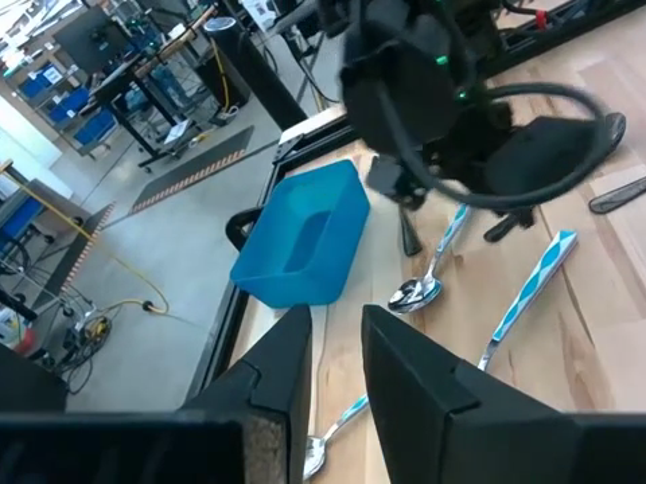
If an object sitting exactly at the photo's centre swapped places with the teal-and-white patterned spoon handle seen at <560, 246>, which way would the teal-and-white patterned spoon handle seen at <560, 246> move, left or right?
Left
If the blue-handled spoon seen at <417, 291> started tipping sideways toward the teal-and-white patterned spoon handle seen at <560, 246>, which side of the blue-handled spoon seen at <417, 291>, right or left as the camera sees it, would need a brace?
Right
